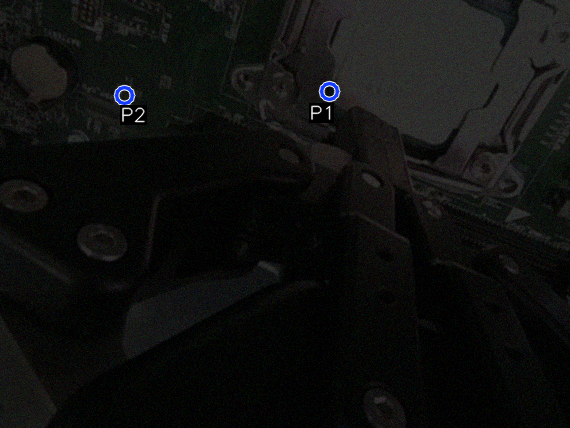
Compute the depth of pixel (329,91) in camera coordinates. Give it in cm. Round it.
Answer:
17
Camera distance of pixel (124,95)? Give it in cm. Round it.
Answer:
19
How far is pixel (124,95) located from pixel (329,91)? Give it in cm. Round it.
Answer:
7
